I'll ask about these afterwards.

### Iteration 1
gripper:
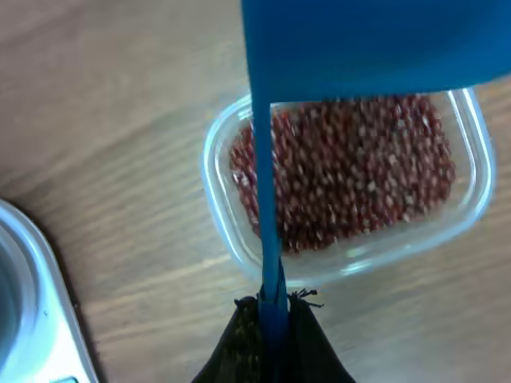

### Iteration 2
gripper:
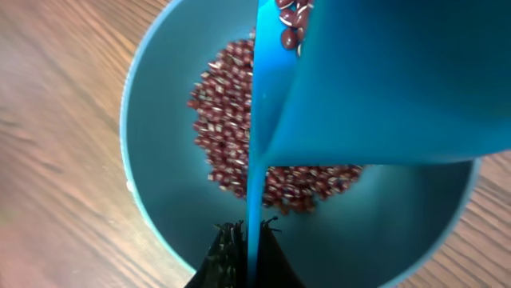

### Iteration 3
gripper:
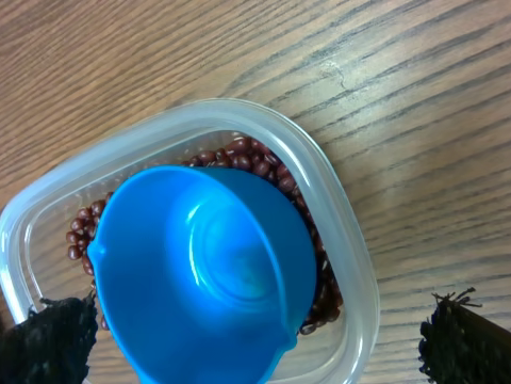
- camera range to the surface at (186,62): 19 cm
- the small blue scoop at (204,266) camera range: 17 cm
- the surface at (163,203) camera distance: 16 cm
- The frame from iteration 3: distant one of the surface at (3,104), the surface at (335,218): the surface at (3,104)
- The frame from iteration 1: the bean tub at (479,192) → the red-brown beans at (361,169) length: 7 cm
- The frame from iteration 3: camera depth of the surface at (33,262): 26 cm
